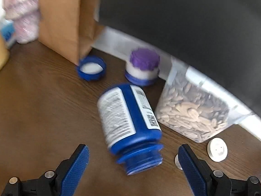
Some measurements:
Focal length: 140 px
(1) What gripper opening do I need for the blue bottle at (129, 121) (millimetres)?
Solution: 59
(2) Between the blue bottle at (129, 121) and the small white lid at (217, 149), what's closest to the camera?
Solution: blue bottle
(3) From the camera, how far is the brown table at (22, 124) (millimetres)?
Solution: 170
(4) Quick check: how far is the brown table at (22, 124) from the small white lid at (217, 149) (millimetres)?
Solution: 319
